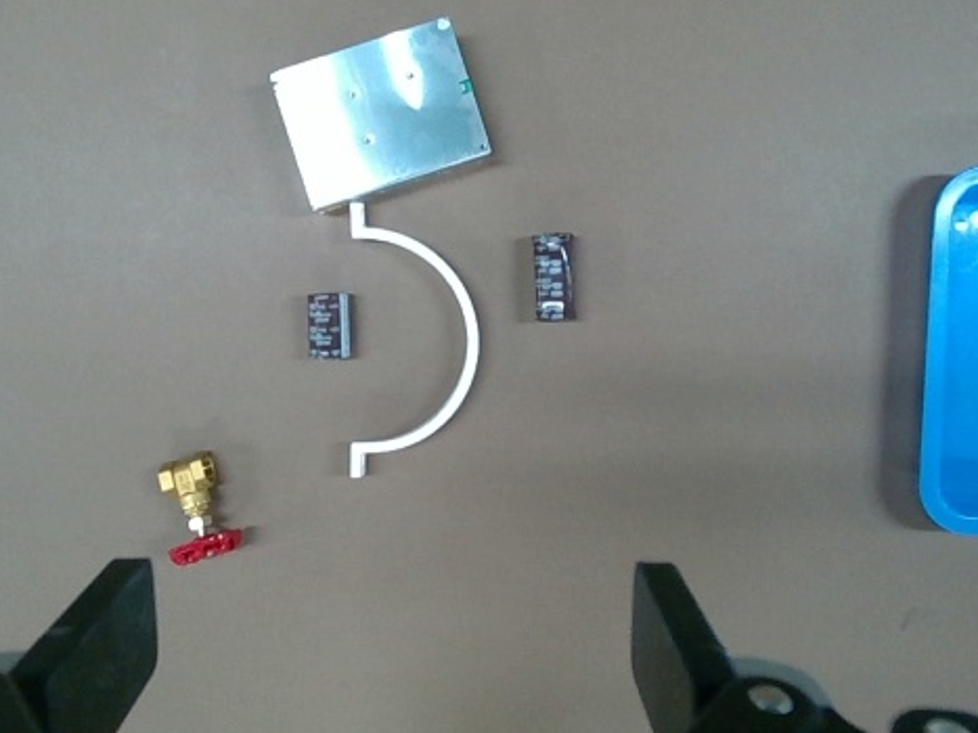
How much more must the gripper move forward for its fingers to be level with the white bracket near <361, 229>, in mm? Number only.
419
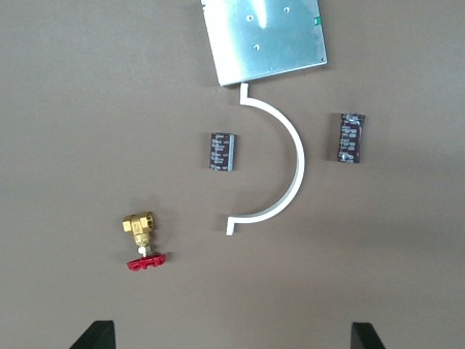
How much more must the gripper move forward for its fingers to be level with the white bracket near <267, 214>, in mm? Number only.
366
